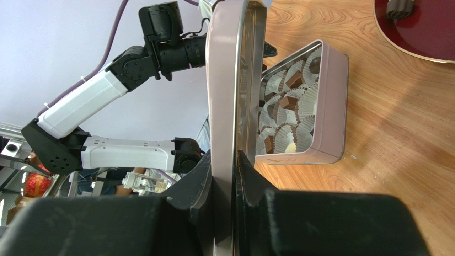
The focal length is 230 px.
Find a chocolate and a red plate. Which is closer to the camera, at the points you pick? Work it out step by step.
Chocolate: at (294, 82), depth ≈ 42.4 cm
Red plate: at (421, 34), depth ≈ 26.7 cm
Depths: 26.7 < 42.4
Closer: red plate
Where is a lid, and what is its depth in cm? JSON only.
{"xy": [236, 34], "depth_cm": 8.5}
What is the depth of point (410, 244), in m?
0.03
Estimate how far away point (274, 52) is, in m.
0.40
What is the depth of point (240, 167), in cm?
10.6
